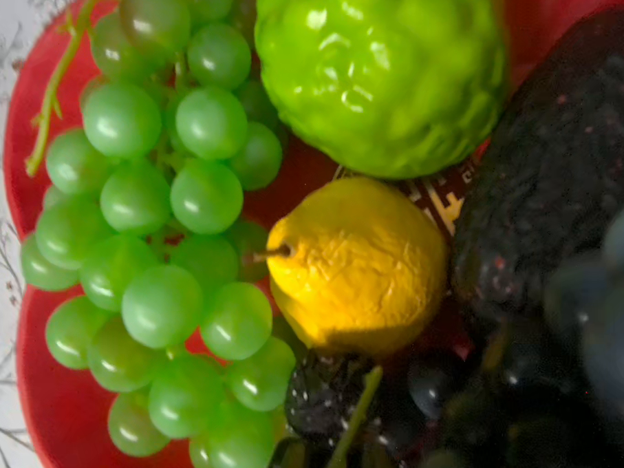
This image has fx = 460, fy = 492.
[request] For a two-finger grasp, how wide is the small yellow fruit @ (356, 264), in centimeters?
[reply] 4.7
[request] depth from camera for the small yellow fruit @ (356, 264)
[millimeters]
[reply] 115
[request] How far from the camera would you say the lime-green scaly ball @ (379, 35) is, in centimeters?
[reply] 9.9
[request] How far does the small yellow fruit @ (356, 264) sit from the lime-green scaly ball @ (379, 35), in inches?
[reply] 2.0
